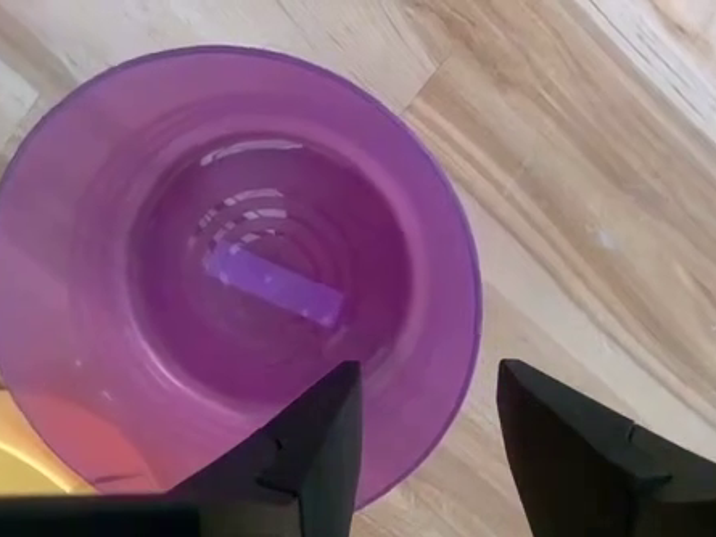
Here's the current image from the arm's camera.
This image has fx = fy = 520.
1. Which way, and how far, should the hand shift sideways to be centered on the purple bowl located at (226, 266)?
Left 64 millimetres
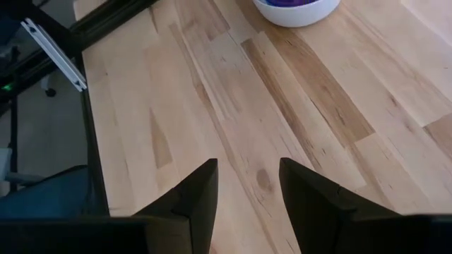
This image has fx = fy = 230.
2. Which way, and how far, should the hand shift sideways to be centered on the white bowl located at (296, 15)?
Right 83 millimetres
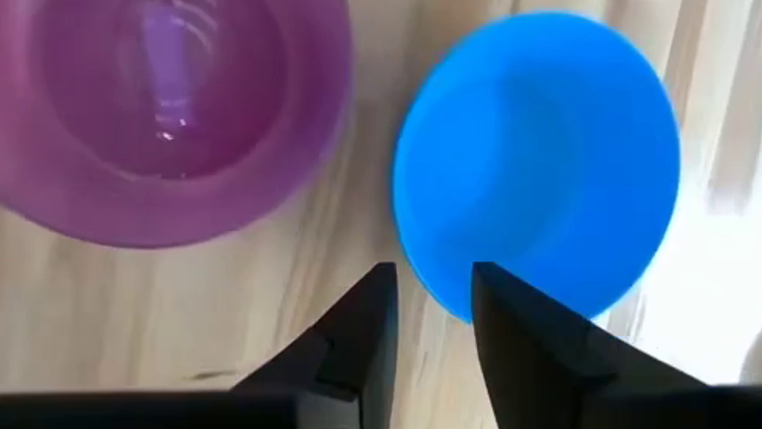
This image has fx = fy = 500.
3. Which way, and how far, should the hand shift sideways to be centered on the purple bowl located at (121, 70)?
Left 111 millimetres
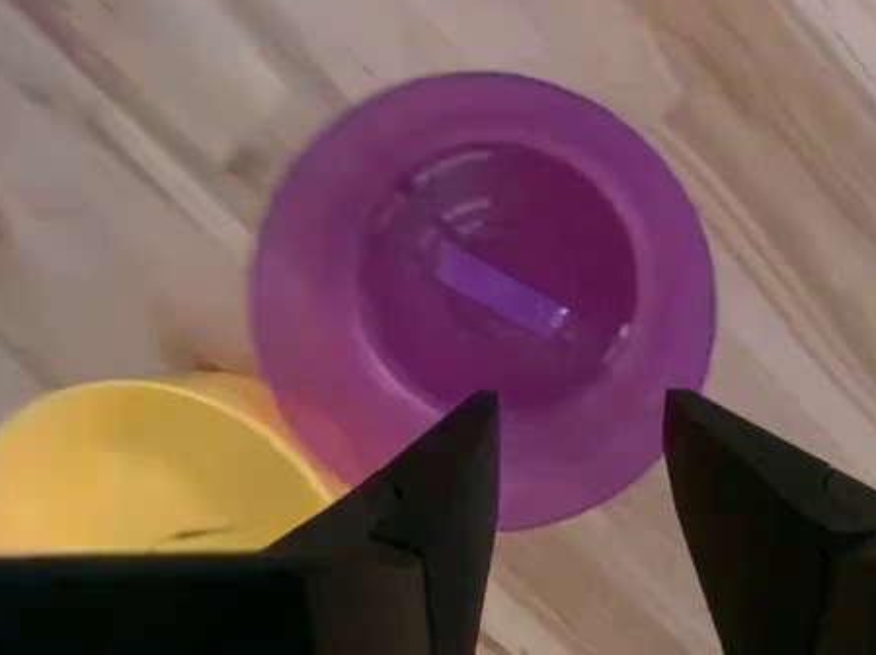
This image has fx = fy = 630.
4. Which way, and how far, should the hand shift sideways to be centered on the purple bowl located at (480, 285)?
Left 28 millimetres
